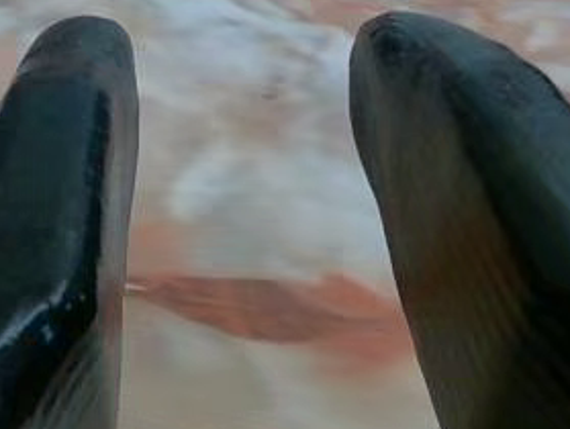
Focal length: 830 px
The spot at pixel [48, 50] appears at a camera distance of 79 mm.
The range from the camera to the spot at pixel [381, 88] is 93 mm.
In the real scene, the spot at pixel [315, 346] and the spot at pixel [381, 88] are separated by 82 mm, point to point.
From where the picture was taken, the spot at pixel [156, 172] is about 200 mm away.
Seen from the camera, the spot at pixel [415, 289] lies at a depth of 85 mm.
The distance from the camera to the spot at pixel [195, 111] is 222 mm.
